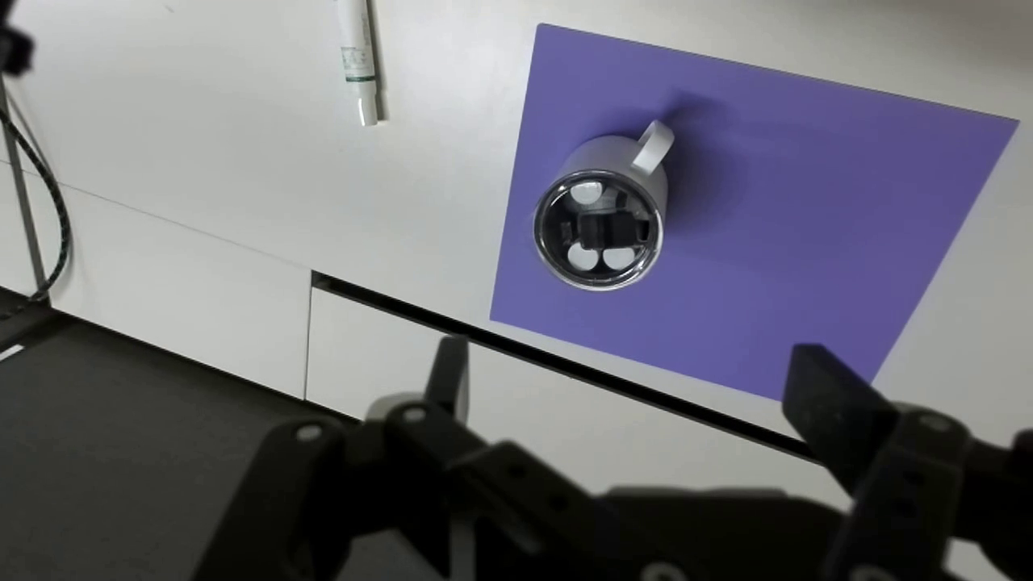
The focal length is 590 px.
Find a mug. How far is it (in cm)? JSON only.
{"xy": [600, 212], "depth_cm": 38.2}
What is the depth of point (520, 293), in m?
0.533
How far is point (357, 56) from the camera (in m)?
0.452
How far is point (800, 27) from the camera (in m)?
0.389
